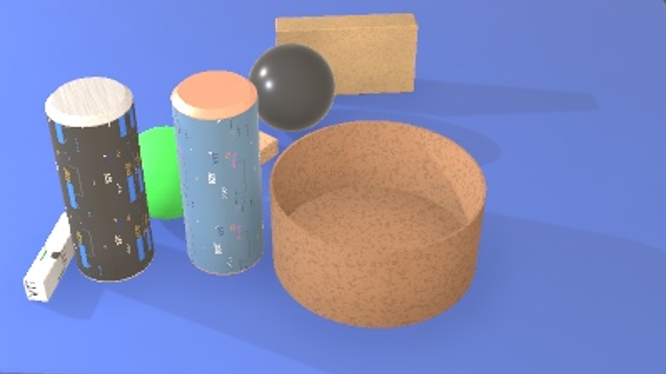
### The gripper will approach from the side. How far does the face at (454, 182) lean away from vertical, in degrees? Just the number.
0

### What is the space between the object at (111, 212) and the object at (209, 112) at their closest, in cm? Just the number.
2.3

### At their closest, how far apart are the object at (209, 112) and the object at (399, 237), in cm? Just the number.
0.6

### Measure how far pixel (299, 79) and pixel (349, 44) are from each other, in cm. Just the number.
8.3

